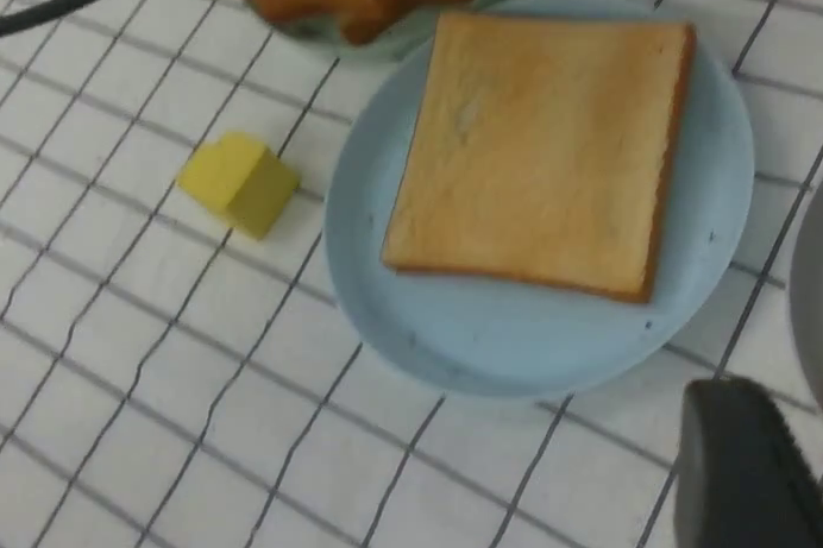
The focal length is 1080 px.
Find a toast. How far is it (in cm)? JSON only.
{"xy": [529, 201], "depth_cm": 44.7}
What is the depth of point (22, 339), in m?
0.547
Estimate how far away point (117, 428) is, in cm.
50.0
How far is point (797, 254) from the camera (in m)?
0.399
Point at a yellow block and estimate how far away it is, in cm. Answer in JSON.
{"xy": [239, 181], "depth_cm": 49.5}
